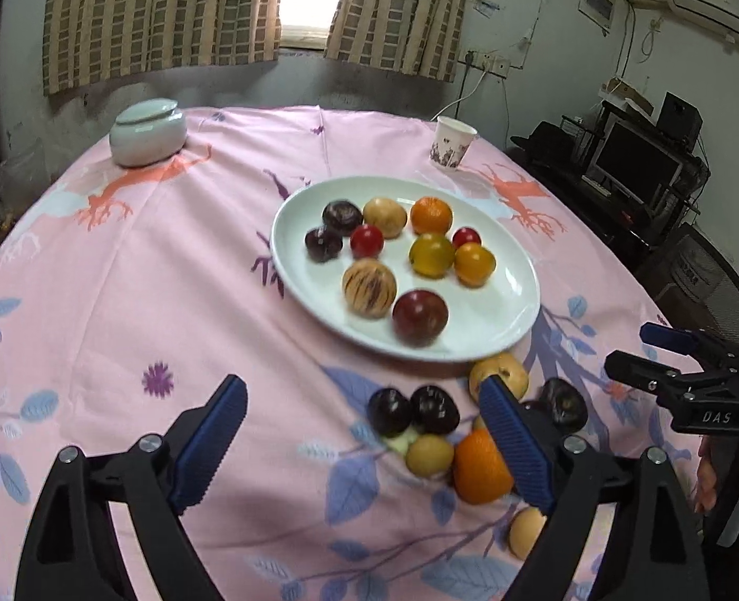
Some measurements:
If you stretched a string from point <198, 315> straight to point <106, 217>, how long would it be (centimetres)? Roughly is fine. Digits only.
22

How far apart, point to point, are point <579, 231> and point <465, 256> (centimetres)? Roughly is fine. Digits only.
31

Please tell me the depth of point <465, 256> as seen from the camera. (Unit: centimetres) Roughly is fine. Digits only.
29

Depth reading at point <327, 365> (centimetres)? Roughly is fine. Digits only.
22

